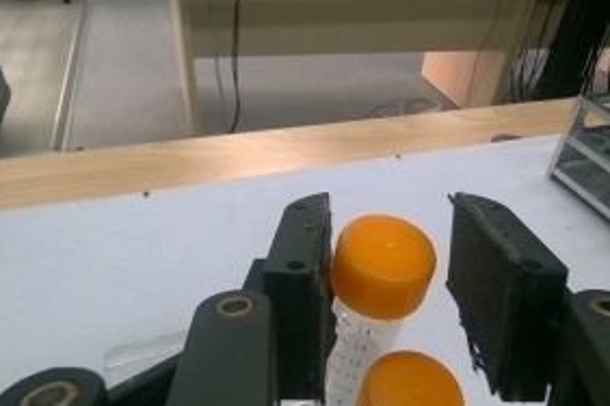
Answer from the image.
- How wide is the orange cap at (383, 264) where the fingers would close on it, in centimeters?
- 2.0cm
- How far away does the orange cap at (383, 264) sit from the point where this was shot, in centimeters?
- 9.6cm
